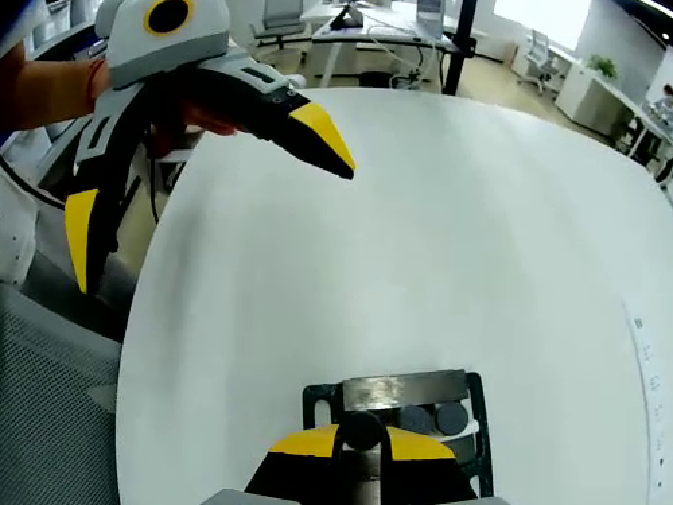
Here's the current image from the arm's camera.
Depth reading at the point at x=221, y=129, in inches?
7.6 in
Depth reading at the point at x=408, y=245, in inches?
10.5 in
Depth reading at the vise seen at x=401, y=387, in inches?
6.1 in
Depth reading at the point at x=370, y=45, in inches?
105.2 in
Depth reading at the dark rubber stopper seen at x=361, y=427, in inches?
4.3 in
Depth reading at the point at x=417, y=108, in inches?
17.1 in
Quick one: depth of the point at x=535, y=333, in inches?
8.3 in
